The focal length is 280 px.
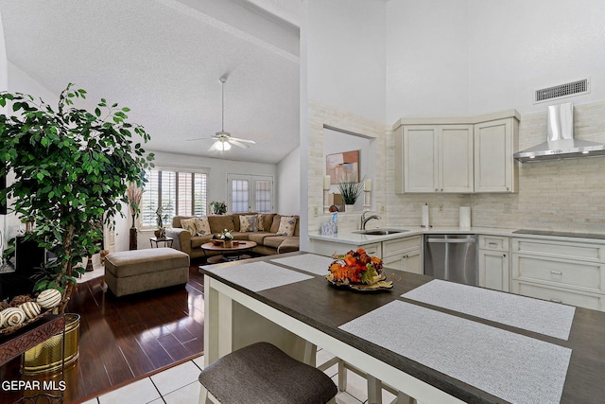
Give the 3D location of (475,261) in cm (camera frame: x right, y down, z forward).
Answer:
(200, 69, 323)

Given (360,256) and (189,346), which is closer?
(360,256)

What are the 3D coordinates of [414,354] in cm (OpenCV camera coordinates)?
(28, 39, 71)

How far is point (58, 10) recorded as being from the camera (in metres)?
3.09

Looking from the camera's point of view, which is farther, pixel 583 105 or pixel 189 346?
pixel 583 105

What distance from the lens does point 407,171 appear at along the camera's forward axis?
12.1 ft

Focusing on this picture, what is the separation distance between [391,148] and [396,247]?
160cm

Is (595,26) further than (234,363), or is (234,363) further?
(595,26)

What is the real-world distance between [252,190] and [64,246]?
6.38 m

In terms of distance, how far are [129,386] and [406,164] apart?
3561mm

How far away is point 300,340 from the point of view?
181cm

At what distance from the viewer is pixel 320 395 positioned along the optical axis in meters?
1.05

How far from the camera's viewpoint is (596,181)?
118 inches

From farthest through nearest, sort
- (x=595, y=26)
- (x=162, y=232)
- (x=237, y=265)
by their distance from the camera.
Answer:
(x=162, y=232), (x=595, y=26), (x=237, y=265)

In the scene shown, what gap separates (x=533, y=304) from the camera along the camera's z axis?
1.04m

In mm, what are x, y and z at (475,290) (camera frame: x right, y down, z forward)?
(742, 380, 1201)

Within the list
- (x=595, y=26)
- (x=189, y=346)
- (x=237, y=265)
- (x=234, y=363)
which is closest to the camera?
(x=234, y=363)

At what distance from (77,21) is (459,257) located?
519cm

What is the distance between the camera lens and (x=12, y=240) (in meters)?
2.02

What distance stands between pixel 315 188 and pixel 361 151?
1683 mm

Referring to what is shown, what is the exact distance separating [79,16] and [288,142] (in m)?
4.87

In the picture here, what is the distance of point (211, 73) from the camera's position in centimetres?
447

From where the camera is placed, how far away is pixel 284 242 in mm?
5430
